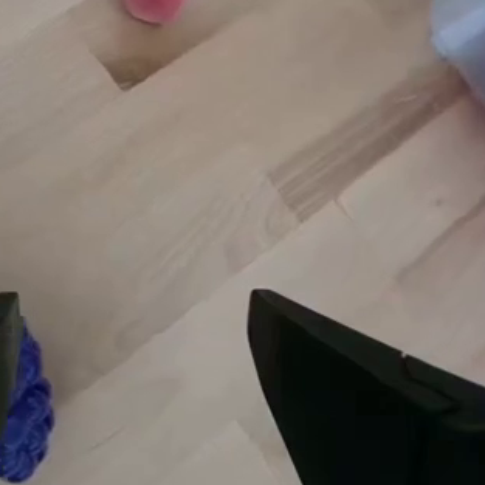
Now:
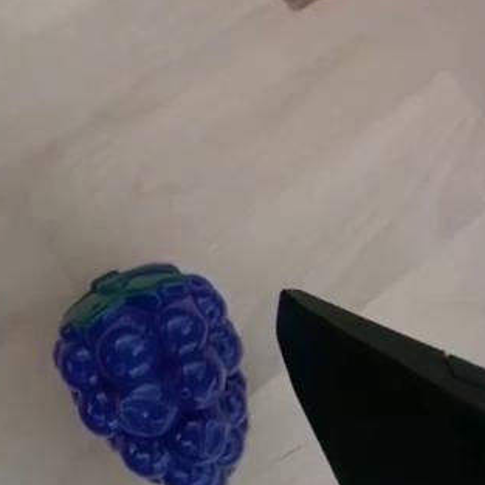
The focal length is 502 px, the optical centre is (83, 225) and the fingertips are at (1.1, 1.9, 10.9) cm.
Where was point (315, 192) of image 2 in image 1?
[131, 239]
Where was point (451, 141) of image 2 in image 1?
[239, 199]
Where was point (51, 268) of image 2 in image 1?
out of view
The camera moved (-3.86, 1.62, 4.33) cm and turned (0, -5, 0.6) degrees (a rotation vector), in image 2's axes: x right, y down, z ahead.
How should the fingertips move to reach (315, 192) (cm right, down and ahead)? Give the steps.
Same point in image 1: (131, 239)
Lens distortion: small
Corrected for the turn = (131, 239) rotated by (0, 5, -0.6) degrees = (176, 238)
Shift in x = 176 − 315 = -139 px
Pixels from centre = 176 − 83 = 93 px
Depth = (focal length × move right − pixels from centre × move ahead) / shift = (502 × (-3.86) − 93 × 4.33) / (-139) = (-1937.72 − 402.69) / (-139) = -2340.41 / (-139) = 16.8 cm
Right of the camera = (x − centre x) × depth / focal length = (315 − 83) × 16.8 / 502 = 7.8 cm
Down from the camera = (y − centre y) × depth / focal length = (192 − 225) × 16.8 / 502 = -1.1 cm
From the fingertips = (right, down, depth) − fingertips = (7.8, -1.1, 16.8) − (1.1, 1.9, 10.9) = (6.7, -3.0, 5.9) cm
Between the fingers? no
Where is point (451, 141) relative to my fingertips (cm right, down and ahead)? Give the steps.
Same point in image 1: (239, 199)
Lens distortion: small
Corrected for the turn = (239, 199) rotated by (0, 5, -0.6) degrees = (288, 196)
Shift in x = 288 − 451 = -163 px
Pixels from centre = 288 − 83 = 205 px
Depth = (focal length × move right − pixels from centre × move ahead) / shift = (502 × (-3.86) − 205 × 4.33) / (-163) = (-1937.72 − 887.65) / (-163) = -2825.37 / (-163) = 17.3 cm
Right of the camera = (x − centre x) × depth / focal length = (451 − 83) × 17.3 / 502 = 12.7 cm
Down from the camera = (y − centre y) × depth / focal length = (141 − 225) × 17.3 / 502 = -2.9 cm
From the fingertips = (right, down, depth) − fingertips = (12.7, -2.9, 17.3) − (1.1, 1.9, 10.9) = (11.6, -4.8, 6.4) cm
Between the fingers? no
